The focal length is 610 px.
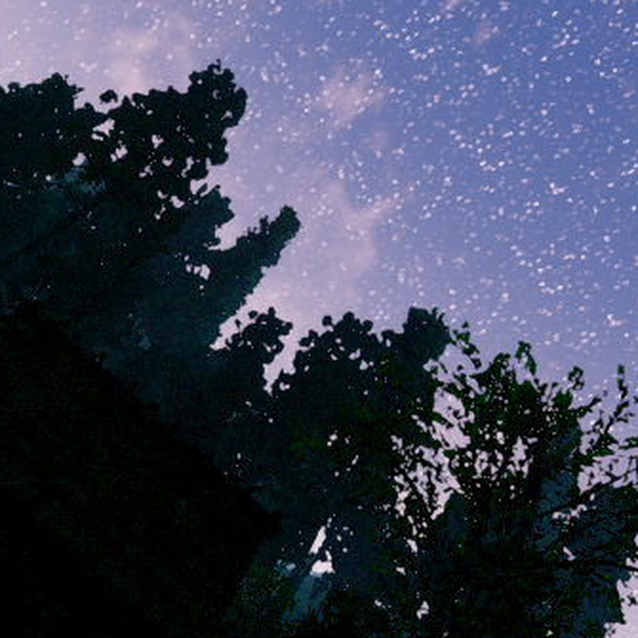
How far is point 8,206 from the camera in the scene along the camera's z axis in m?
78.4

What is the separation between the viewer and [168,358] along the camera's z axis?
81.9 m

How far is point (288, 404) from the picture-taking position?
81.5m

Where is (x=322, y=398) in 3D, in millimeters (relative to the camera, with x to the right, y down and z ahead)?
(485, 9566, 81490)

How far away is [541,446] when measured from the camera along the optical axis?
20403mm

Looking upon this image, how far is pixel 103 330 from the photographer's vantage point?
81328mm

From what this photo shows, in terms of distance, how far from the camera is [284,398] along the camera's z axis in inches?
3216

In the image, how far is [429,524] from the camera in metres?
20.6

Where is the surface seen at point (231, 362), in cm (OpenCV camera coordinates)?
(-1134, 499, 8160)

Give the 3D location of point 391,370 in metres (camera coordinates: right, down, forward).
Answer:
(2.19, 1.42, 19.04)

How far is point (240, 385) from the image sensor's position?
82.1 metres

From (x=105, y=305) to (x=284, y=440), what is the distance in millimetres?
28123

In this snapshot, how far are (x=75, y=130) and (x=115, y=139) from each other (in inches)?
191

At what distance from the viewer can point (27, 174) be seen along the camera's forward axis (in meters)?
75.9
